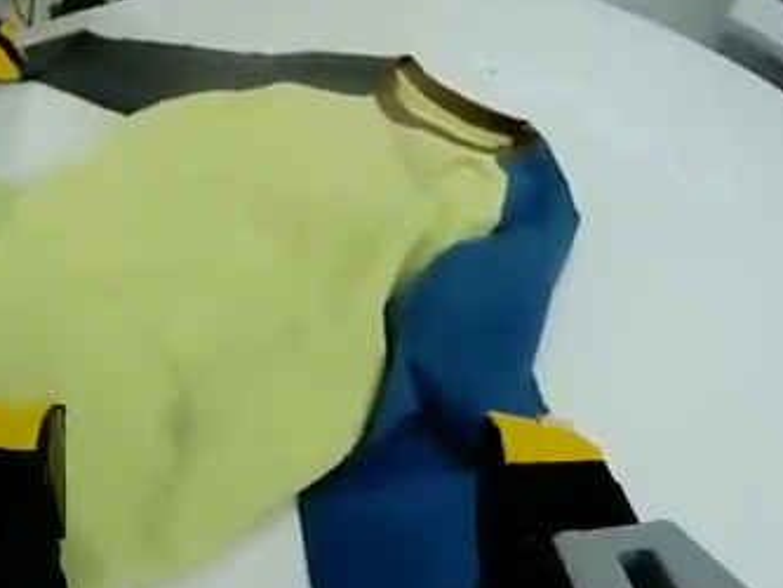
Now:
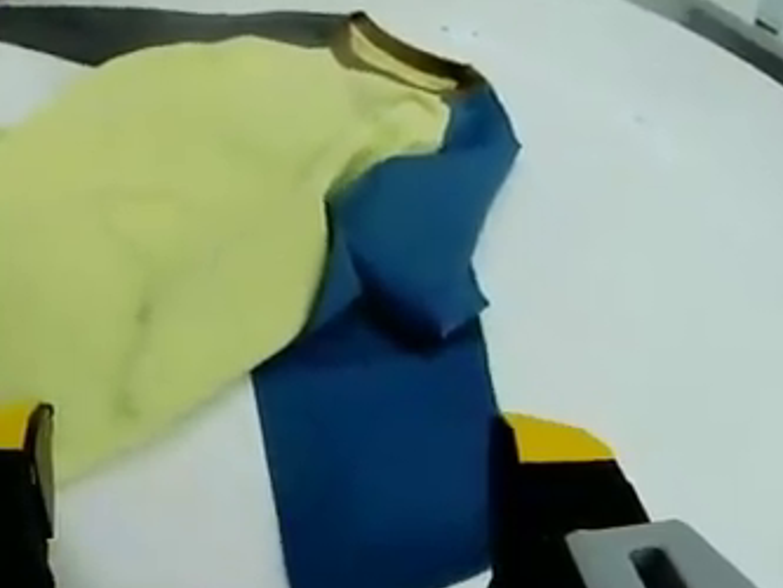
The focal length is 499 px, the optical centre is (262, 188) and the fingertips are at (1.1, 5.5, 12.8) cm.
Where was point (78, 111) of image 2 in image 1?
[109, 167]
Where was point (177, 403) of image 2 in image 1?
[216, 535]
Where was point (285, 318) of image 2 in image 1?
[336, 433]
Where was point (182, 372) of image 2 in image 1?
[221, 494]
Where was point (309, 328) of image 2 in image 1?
[361, 447]
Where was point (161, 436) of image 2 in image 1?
[197, 568]
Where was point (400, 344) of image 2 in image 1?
[458, 461]
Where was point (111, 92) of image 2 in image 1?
[145, 146]
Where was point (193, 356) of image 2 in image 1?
[235, 475]
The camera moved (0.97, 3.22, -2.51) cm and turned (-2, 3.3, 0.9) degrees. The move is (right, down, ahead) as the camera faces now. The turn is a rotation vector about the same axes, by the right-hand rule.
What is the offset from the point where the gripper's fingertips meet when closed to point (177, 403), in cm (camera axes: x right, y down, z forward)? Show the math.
Match in image 1: (216, 535)
Lens distortion: too large to triangulate
Depth ≈ 16.8 cm
Right of the camera ≈ -3.1 cm
Down from the camera ≈ 7.8 cm
Offset = (right, down, depth) − fingertips = (-3.1, 7.8, 16.8) − (1.1, 5.5, 12.8) = (-4.2, 2.3, 4.0) cm
Between the fingers? no
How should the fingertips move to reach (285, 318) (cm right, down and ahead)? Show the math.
Match in image 1: (336, 433)
Lens distortion: too large to triangulate
Depth ≈ 19.2 cm
Right of the camera ≈ 0.9 cm
Down from the camera ≈ 5.2 cm
Offset = (right, down, depth) − fingertips = (0.9, 5.2, 19.2) − (1.1, 5.5, 12.8) = (-0.2, -0.3, 6.4) cm
Between the fingers? no
